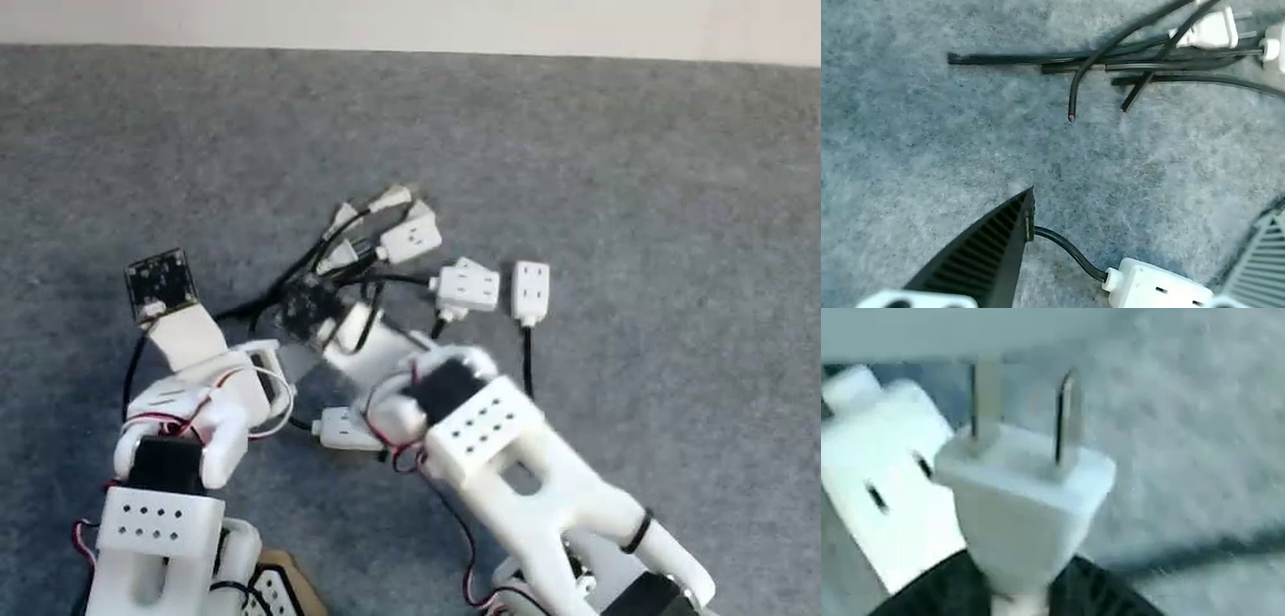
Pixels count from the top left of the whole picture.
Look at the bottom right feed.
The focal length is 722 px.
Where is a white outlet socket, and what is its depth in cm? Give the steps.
Location: (881, 477)
Opposite edges: (832, 504), (951, 428)
Size in the image = sqrt((951 - 832)^2 + (504 - 428)^2) = 141 px
Actual size: about 3.0 cm
Distance = focal length * actual size / size in the image = 722 * 3.0 / 141 = 15.4 cm
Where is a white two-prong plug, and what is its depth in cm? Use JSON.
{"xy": [1022, 489], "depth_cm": 10.1}
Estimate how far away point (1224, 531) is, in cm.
18.9
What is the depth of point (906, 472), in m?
0.158
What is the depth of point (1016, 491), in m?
0.101
